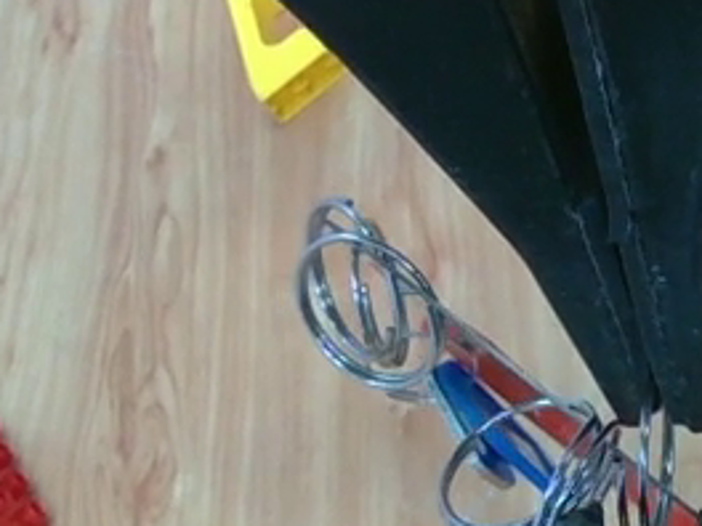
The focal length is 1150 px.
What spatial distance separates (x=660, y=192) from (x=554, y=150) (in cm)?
1.1

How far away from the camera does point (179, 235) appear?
48.8cm

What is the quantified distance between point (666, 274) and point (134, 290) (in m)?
0.383

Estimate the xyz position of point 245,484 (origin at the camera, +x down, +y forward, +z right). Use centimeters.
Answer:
(7.7, 41.3, -3.5)

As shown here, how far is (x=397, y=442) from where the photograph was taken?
391 millimetres

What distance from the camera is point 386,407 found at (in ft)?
1.311

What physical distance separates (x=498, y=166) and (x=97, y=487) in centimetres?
36.2

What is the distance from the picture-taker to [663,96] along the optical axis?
10.0cm

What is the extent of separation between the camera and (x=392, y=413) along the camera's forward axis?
39.7 cm

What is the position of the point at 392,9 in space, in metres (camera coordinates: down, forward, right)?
(-0.020, 0.096, 0.004)

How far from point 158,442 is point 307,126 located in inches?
5.37

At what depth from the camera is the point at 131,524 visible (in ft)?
1.408

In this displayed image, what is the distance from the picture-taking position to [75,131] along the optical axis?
549 mm

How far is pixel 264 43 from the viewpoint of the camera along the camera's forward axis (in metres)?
0.496

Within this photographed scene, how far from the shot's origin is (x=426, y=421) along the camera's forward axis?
15.32 inches

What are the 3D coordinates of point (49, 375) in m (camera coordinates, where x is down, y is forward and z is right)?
(0.045, 0.484, -0.112)

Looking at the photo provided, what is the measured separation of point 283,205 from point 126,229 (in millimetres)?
72
